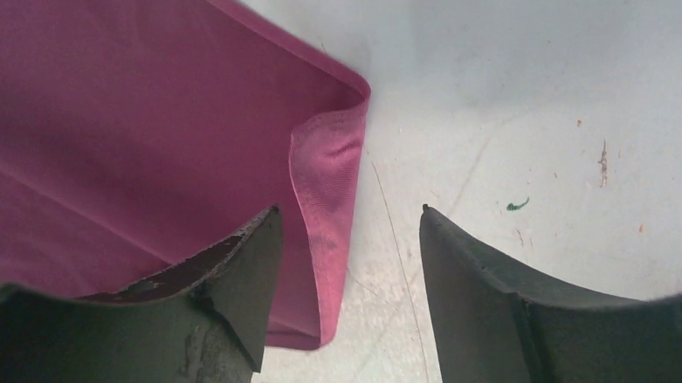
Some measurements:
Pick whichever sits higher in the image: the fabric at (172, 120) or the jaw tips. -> the fabric at (172, 120)
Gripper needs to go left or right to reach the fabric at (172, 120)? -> left
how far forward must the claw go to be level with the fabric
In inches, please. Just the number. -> 3.3
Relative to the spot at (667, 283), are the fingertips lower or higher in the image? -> higher
